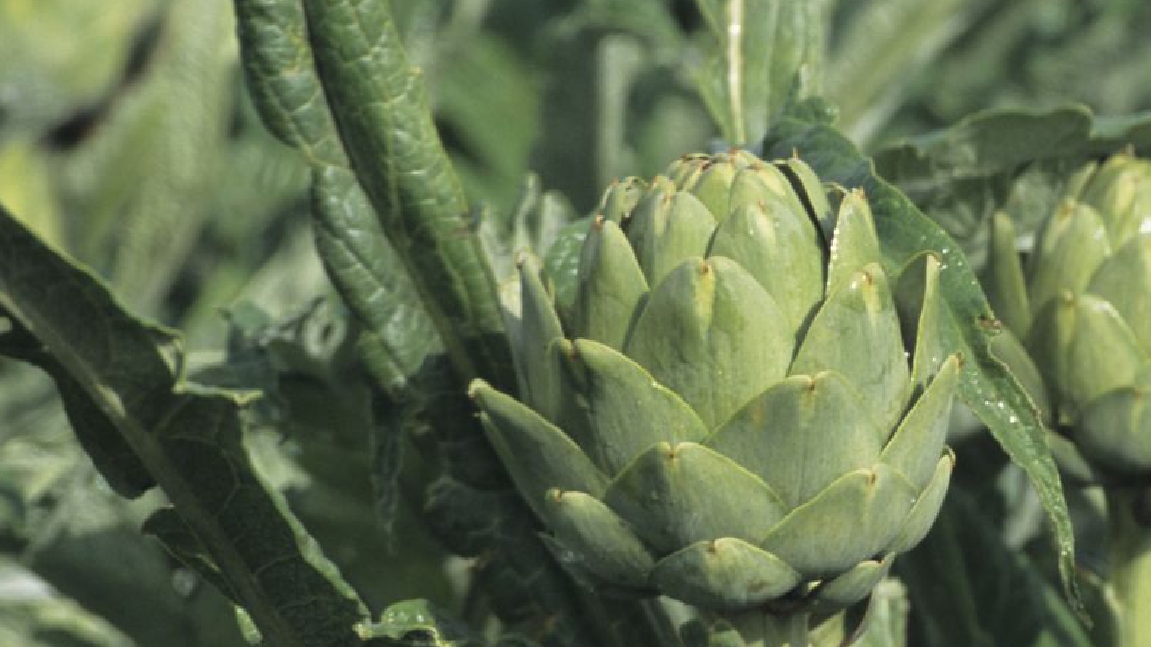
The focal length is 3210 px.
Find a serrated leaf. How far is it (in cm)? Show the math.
Position in the image: (959, 308)
Opposite edges: (810, 106), (1074, 595)
Span in pixels = √((1074 − 810)² + (595 − 106)²) = 556 px
Real span ≈ 11.5 cm
Depth = focal length × real span / span in pixels = 3210 × 11.5 / 556 = 66.4 cm
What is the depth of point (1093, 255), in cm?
72.0
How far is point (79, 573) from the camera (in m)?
0.862
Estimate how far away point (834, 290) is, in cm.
62.8
